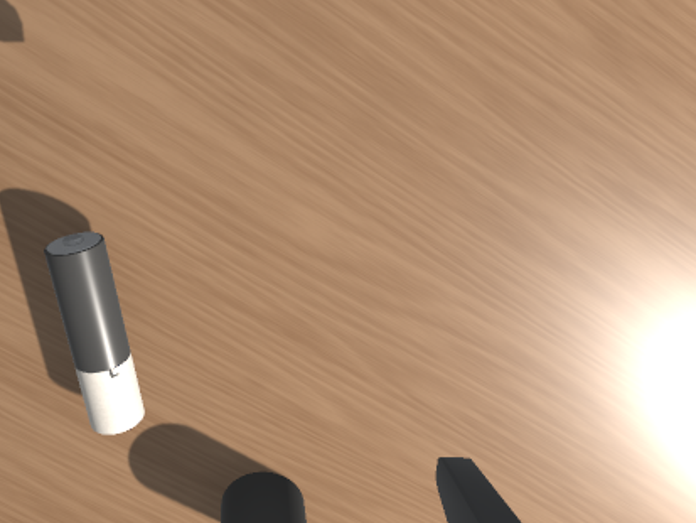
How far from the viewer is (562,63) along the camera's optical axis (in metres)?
0.167

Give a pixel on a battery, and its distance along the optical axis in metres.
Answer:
[95,331], 0.160 metres

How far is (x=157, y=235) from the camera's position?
0.168 meters

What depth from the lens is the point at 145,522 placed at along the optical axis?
20.1cm

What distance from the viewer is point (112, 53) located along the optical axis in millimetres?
150

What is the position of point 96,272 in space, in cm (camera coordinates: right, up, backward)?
(-5.8, -0.3, -15.7)

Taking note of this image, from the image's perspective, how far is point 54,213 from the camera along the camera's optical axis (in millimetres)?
162

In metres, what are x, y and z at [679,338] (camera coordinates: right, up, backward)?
(0.084, -0.020, -0.200)

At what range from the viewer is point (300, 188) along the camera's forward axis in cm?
16.9

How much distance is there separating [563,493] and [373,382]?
0.067m

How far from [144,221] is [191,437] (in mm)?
64

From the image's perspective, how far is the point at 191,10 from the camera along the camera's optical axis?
5.88 inches

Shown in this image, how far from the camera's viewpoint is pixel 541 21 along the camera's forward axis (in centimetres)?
16.2
